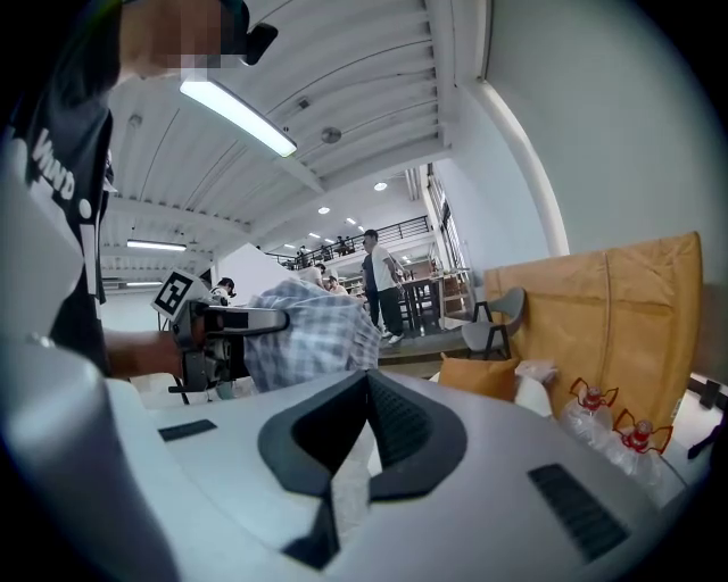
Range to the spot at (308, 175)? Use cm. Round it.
~214 cm
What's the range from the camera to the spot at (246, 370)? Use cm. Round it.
~20 cm
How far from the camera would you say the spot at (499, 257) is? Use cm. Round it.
~149 cm
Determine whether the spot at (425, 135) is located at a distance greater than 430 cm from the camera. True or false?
False
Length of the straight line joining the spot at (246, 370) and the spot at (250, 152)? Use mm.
~2442 mm
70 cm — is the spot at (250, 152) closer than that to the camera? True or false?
False
